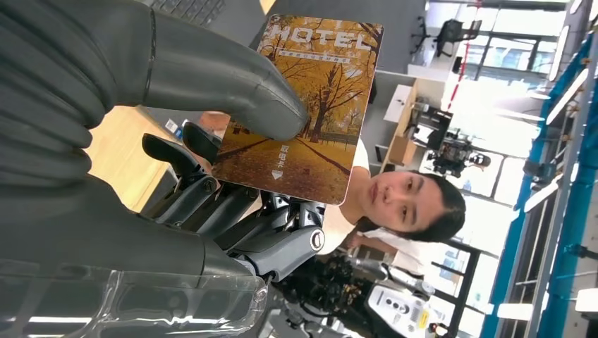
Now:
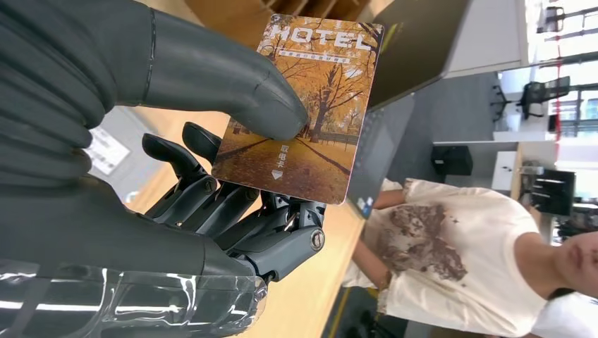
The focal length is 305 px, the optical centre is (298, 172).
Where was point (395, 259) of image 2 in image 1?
hidden
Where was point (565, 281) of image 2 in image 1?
[364, 212]
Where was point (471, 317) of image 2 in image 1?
hidden
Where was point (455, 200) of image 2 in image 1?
hidden
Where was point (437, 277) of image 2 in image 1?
hidden
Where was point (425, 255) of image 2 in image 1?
hidden
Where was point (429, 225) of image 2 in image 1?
hidden
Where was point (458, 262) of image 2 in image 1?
hidden
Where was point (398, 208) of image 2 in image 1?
hidden
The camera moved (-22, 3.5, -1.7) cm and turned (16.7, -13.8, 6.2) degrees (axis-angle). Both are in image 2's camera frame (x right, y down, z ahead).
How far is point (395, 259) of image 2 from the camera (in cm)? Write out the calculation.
Match in image 1: hidden, so can't triangulate
Depth ≈ 86.9 cm
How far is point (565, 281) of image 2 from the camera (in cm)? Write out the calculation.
Match in image 1: (364, 212)
Lens distortion: small
Without the rotation = (364, 212) rotated by (-16.7, 13.8, -6.2) degrees = (467, 304)
Parallax in x = 467 − 565 = -98 px
Pixels from centre = 467 − 298 = 169 px
Depth = (focal length × move right − pixels from centre × move ahead) / parallax = (305 × (-22) − 169 × (-1.7)) / (-98) = (-6710 − (-287.3)) / (-98) = -6422.7 / (-98) = 65.5 cm
